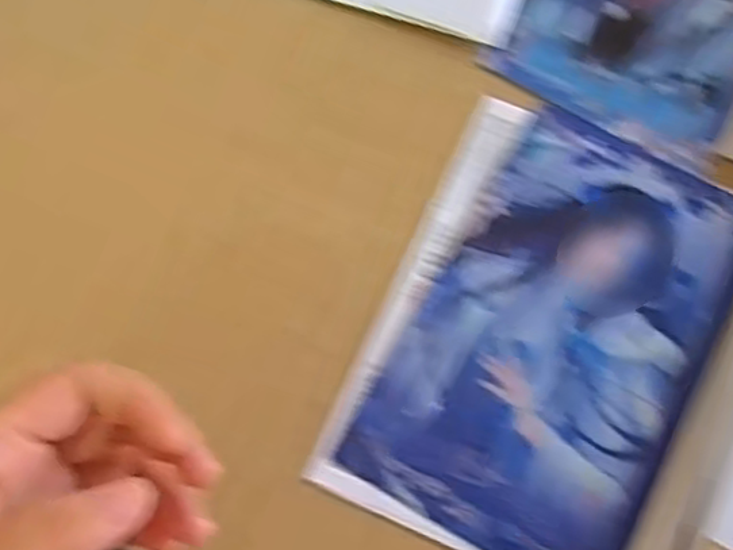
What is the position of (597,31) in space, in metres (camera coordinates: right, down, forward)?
(0.105, -0.111, 0.387)

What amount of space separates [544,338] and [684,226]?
0.077m

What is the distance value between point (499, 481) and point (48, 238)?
0.198 m

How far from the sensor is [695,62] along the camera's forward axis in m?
0.379

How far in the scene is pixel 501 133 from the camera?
372 millimetres

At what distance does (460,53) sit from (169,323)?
0.556 ft

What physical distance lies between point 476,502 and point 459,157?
0.138 metres

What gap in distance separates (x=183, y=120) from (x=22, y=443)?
154 millimetres

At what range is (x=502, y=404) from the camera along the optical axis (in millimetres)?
332

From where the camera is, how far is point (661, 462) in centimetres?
32.3

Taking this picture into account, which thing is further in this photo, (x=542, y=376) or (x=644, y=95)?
(x=644, y=95)

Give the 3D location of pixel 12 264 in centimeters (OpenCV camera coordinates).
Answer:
(-13.6, -0.5, 35.8)

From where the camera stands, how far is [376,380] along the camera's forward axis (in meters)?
0.338

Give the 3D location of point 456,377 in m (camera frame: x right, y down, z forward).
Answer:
(0.034, 0.038, 0.337)

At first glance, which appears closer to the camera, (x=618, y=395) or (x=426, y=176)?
(x=618, y=395)

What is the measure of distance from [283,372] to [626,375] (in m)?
0.130

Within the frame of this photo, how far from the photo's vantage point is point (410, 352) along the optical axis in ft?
1.119

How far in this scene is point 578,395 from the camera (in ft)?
1.088

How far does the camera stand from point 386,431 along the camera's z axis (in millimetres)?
332

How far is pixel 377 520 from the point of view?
1.071 feet

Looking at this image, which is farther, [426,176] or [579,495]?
[426,176]
